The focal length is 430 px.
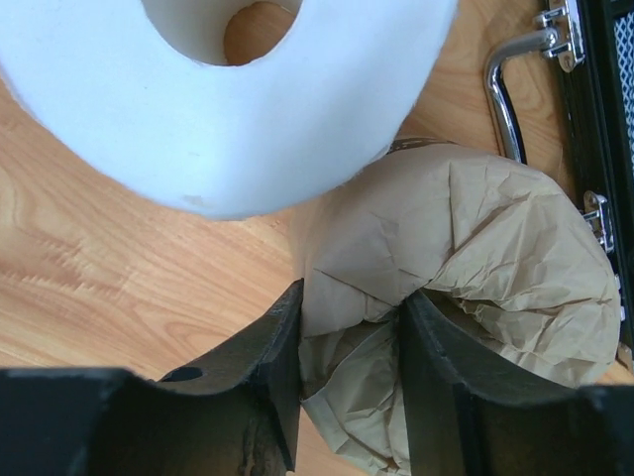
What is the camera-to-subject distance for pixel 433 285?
0.117 metres

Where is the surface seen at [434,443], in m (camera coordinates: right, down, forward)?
(0.024, 0.041, 0.084)

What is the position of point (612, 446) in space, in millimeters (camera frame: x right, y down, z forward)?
(23, 17, 31)

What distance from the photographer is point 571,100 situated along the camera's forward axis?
198 millimetres

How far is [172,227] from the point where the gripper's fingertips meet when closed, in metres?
0.121

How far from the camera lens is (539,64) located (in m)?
0.211

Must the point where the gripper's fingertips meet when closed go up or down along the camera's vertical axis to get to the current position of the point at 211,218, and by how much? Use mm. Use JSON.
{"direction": "up", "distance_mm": 24}

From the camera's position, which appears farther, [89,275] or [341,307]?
[89,275]

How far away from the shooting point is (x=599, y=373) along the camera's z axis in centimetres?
12.2

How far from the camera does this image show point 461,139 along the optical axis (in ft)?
0.726

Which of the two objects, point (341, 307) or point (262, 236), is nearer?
point (341, 307)

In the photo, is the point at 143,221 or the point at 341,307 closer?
the point at 341,307

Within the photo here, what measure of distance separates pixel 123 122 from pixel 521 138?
187 mm

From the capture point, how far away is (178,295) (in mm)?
239

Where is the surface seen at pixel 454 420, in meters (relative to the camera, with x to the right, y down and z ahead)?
(0.022, 0.029, 0.067)

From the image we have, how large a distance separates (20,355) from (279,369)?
22.2 cm

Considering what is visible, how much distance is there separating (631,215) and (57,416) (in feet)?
0.770

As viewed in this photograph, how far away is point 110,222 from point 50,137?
0.047m

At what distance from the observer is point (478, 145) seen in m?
0.222

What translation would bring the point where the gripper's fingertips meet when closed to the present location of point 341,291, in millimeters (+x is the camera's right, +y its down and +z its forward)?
(-7, -4, -31)

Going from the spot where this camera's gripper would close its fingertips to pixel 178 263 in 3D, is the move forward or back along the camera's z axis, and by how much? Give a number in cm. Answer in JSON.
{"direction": "forward", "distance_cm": 8.5}

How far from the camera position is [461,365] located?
0.077m

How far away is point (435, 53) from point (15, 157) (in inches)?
8.13

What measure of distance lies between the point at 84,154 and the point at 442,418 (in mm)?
99

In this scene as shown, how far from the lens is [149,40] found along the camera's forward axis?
0.329 feet
